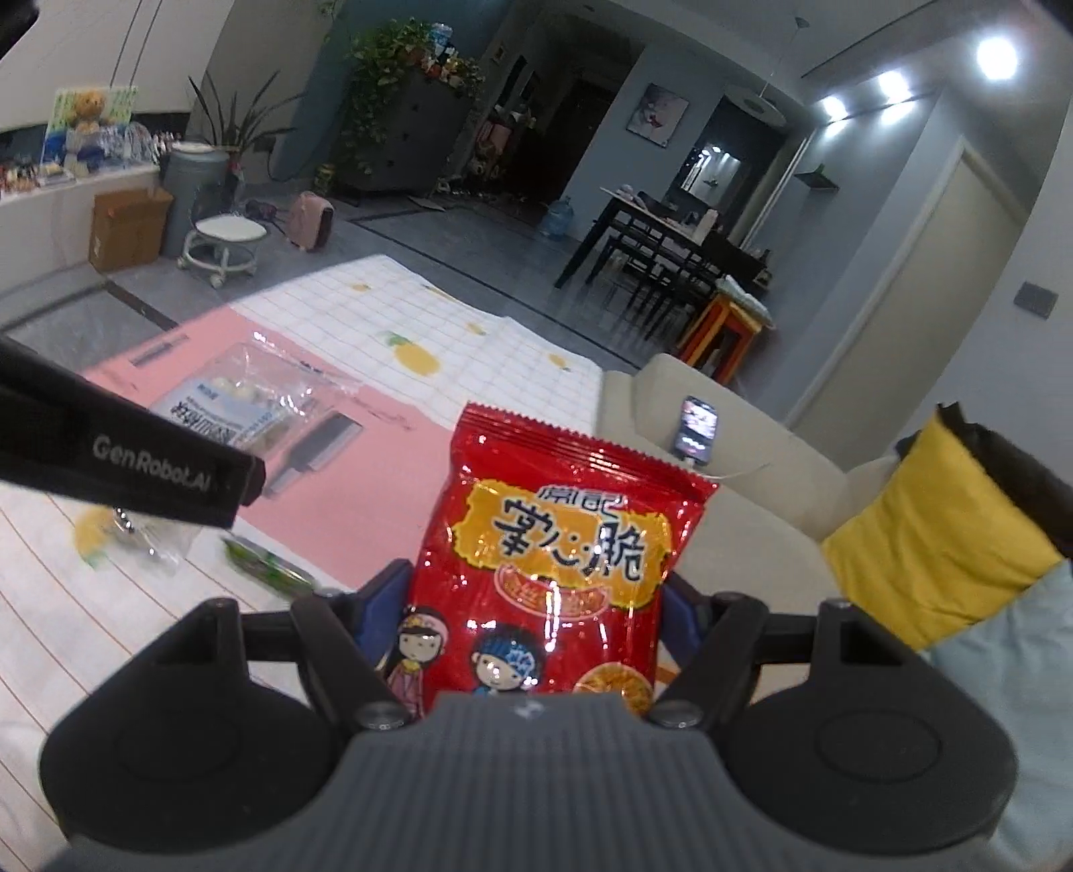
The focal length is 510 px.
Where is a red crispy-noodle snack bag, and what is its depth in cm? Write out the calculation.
Pixel: (557, 571)
Edges: (420, 549), (660, 618)
Size in pixels = sqrt((660 - 420)**2 + (618 - 549)**2) = 250 px
Physical size ~ 6.5 cm
Depth = focal length * physical size / size in pixels = 510 * 6.5 / 250 = 13.3 cm
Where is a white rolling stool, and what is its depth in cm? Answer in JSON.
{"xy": [225, 245], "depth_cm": 132.8}
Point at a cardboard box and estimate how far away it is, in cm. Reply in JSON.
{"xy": [128, 225], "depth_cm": 112.8}
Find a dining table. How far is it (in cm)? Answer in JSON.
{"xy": [671, 229], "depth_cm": 289.9}
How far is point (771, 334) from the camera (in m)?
2.587
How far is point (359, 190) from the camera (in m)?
2.734
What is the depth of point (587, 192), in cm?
450.5
